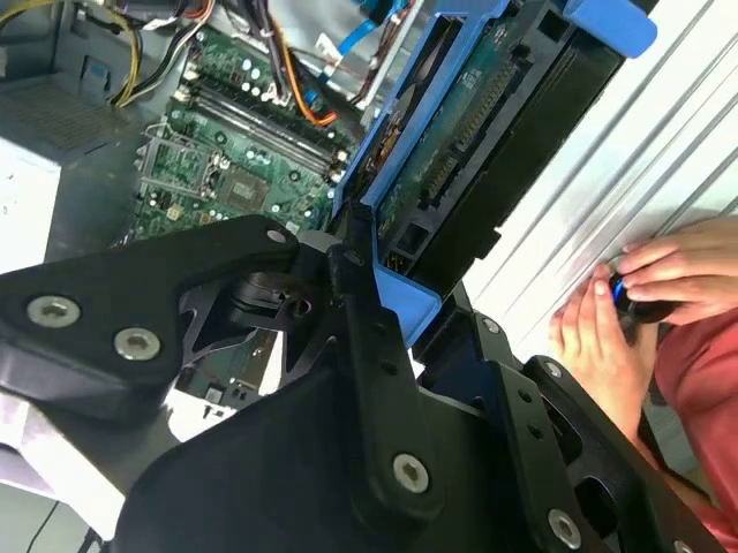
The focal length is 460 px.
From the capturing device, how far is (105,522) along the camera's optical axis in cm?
6.2

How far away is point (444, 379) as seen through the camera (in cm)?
11.9

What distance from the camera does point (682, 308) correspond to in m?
0.450

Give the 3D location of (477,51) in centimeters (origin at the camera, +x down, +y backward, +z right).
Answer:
(-5.8, -11.8, 2.9)

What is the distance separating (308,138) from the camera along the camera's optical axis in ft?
1.334

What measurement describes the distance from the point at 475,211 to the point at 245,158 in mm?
359

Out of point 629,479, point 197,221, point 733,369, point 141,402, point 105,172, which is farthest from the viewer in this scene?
point 733,369

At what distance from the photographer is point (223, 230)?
3.94 inches

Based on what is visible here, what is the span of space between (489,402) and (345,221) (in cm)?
7.1

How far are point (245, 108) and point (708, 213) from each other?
46.4 cm

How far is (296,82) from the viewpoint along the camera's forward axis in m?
0.350

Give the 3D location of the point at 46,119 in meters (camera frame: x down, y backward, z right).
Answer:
(-0.113, -0.328, -0.233)

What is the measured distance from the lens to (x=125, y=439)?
0.211 feet

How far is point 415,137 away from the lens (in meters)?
0.137

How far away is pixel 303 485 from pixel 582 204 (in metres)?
0.467

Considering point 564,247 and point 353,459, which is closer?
point 353,459

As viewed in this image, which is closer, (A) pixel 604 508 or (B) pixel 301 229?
(A) pixel 604 508

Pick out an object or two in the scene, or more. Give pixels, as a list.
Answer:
- blue carrier (398, 304)
